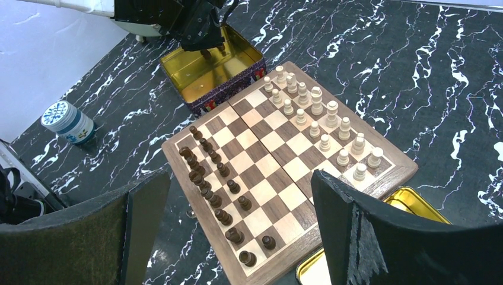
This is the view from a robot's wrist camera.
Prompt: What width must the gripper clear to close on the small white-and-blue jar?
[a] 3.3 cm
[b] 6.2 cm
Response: [b]

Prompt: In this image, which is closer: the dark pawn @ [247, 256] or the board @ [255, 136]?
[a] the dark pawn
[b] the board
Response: [a]

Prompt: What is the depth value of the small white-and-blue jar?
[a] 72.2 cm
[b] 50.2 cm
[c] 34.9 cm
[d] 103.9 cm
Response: [b]

